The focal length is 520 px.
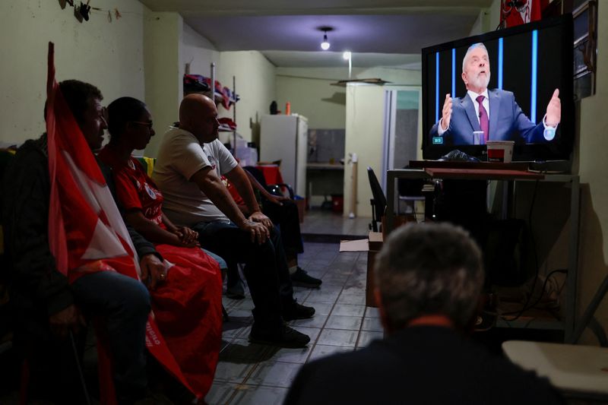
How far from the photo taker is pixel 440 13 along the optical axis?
4137 mm

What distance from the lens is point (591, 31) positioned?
6.97 feet

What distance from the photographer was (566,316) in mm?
2051

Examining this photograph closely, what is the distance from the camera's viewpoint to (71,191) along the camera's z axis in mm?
1569

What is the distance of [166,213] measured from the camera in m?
2.53

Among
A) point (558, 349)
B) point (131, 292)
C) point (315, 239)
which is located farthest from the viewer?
point (315, 239)

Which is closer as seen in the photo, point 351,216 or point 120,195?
point 120,195

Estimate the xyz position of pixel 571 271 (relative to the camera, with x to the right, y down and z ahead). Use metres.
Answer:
(1.05, 0.27, 2.05)

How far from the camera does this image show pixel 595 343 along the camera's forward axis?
2.02 meters

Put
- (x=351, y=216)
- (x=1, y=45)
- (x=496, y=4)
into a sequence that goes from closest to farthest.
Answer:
(x=1, y=45) < (x=496, y=4) < (x=351, y=216)

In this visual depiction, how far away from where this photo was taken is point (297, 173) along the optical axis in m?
7.87

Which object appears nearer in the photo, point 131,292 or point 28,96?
point 131,292

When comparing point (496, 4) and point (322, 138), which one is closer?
point (496, 4)

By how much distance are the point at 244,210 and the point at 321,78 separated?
21.8ft

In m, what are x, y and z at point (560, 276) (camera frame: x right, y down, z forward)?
(1.23, 0.35, 2.50)

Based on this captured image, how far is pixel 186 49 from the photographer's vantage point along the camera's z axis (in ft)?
15.3

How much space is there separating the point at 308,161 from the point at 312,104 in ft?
3.38

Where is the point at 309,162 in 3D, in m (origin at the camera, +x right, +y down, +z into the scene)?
(0.10, -0.74, 9.54)

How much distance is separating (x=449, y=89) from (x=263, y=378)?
6.11ft

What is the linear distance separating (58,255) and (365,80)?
703 centimetres

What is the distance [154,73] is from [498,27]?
8.87 feet

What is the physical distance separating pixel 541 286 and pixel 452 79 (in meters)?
1.22

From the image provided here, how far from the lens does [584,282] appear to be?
2.13 m
